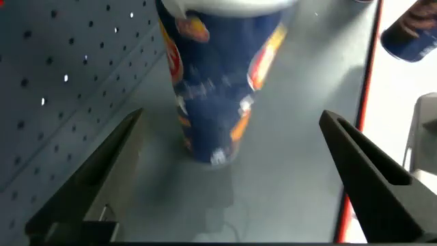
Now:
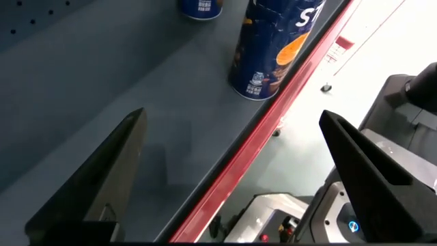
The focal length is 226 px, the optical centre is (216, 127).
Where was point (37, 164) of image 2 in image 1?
out of view
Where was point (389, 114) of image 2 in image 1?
out of view
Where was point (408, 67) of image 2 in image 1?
hidden
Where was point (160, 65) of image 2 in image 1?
[212, 194]
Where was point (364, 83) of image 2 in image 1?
hidden
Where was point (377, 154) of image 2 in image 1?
on the gripper
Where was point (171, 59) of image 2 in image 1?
[222, 182]
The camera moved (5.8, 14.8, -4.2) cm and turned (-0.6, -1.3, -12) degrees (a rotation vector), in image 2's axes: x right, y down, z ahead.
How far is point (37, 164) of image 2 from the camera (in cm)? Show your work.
Match in image 1: out of view, so can't triangulate
Depth ≈ 21.7 cm
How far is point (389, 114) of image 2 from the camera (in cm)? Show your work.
Match in image 1: out of view, so can't triangulate
Depth ≈ 45.9 cm
